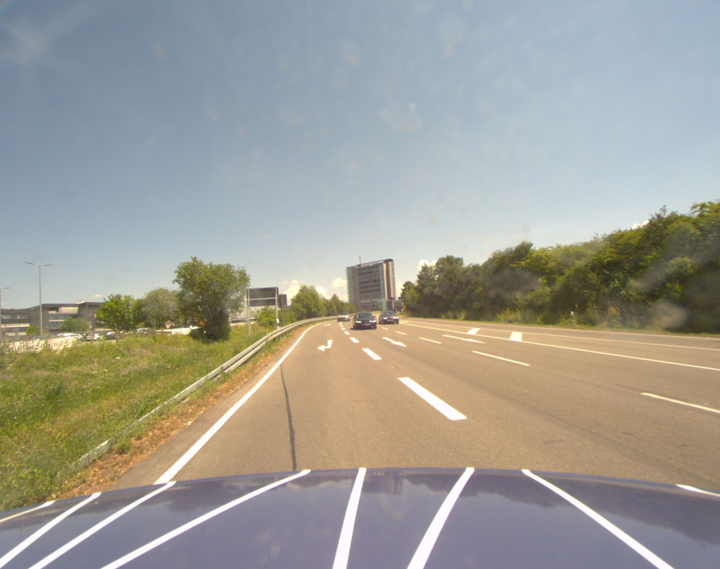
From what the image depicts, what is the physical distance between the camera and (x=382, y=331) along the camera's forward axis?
24767 millimetres

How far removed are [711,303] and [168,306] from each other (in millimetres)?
63654

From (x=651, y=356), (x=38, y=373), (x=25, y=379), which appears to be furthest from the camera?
(x=38, y=373)

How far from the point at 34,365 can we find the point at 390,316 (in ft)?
95.6

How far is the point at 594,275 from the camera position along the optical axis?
72.8 ft

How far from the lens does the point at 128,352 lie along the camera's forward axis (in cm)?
1892

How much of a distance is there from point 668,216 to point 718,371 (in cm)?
1834

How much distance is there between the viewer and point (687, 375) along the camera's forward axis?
275 inches

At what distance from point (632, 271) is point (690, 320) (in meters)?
7.62

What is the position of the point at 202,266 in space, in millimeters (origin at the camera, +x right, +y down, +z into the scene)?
(-14597, -1544, 29772)

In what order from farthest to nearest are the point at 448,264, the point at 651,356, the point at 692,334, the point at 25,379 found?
the point at 448,264 → the point at 692,334 → the point at 25,379 → the point at 651,356

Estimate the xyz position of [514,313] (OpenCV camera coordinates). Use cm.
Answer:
(1472, 279, 3009)

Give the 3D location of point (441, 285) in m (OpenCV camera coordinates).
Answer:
(12.93, 0.26, 50.27)

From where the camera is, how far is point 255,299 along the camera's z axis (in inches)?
883

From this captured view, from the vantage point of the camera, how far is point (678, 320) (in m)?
16.3

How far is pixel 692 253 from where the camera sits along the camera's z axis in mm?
18227

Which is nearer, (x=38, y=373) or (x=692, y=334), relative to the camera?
(x=38, y=373)

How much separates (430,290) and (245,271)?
37258mm

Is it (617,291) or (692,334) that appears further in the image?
(617,291)

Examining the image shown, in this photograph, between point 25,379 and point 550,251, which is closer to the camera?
point 25,379

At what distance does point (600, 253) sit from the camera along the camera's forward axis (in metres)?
23.5

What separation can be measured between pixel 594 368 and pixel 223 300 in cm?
2744

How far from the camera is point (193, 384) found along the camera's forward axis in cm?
670
